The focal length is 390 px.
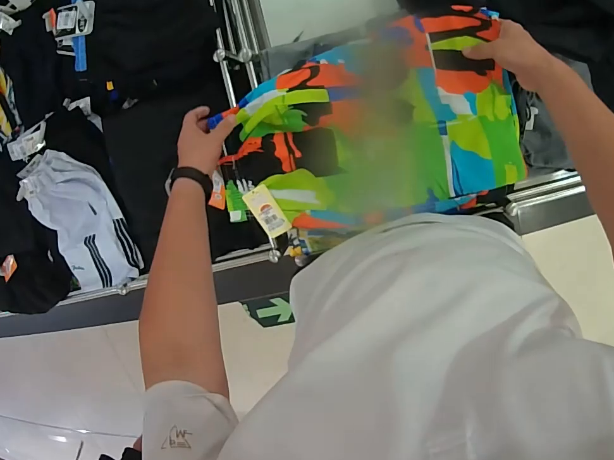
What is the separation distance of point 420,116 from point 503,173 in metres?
0.152

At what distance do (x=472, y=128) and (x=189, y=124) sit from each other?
16.52 inches

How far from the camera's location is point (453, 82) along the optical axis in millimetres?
504

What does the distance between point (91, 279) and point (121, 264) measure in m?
0.131

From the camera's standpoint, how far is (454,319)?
0.268 m

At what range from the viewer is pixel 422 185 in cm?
58.2

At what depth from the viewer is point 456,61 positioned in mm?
496

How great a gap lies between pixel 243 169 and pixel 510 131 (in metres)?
0.416

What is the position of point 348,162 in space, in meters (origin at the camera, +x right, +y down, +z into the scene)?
(0.066, -0.107, 0.610)

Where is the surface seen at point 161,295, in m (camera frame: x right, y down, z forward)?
(-0.164, 0.072, 0.410)

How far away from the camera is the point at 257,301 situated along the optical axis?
5.766 feet

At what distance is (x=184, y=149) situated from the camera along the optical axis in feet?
1.777

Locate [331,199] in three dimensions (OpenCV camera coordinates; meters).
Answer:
(0.040, -0.050, 0.630)

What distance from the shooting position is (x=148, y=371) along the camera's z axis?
1.179 ft

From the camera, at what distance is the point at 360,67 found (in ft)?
1.787

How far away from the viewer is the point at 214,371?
37.4cm

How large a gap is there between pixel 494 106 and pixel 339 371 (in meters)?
0.436

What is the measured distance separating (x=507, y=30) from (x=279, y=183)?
1.336ft
